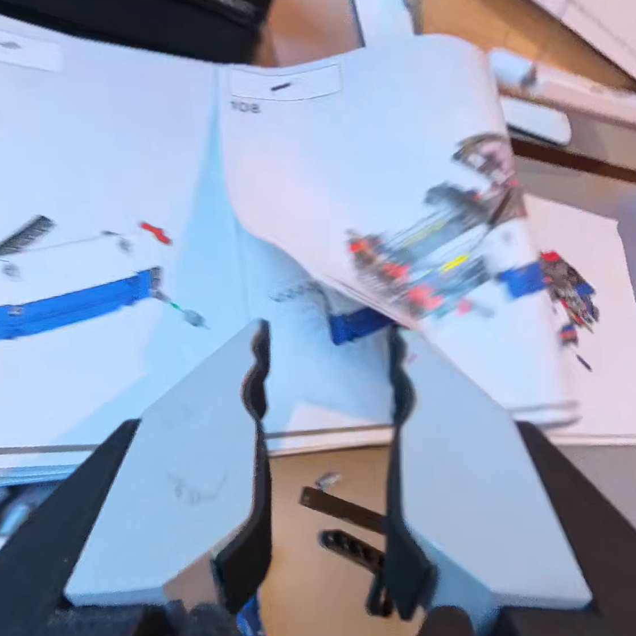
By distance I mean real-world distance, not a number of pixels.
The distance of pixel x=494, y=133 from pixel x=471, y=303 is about eight centimetres.
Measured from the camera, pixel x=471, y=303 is nineteen centimetres away.
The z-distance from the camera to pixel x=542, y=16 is twenty-seven centimetres.
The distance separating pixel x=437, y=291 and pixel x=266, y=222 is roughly eight centimetres.
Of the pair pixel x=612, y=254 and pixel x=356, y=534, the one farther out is pixel x=612, y=254.
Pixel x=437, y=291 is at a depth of nineteen centimetres.
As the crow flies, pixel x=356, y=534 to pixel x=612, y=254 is thirty-four centimetres.
